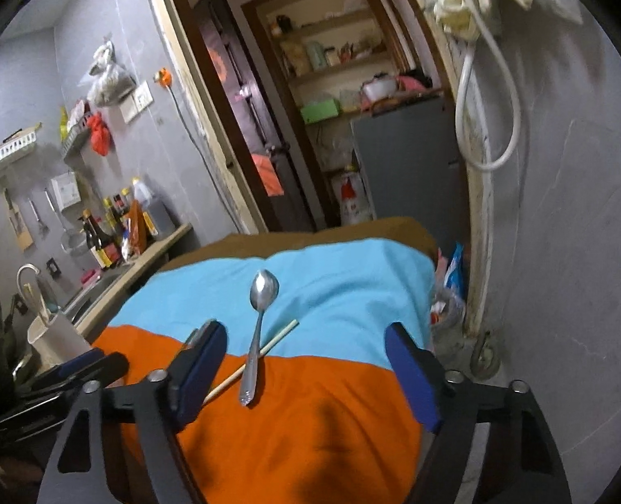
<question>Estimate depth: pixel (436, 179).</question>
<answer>930 millimeters</answer>
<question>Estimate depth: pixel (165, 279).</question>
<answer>408 millimeters</answer>
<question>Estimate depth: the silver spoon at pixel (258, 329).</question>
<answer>248 millimeters</answer>
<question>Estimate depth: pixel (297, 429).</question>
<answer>149 millimeters</answer>
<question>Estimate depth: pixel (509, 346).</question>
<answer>645 millimeters</answer>
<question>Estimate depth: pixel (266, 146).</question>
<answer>1350 millimeters</answer>
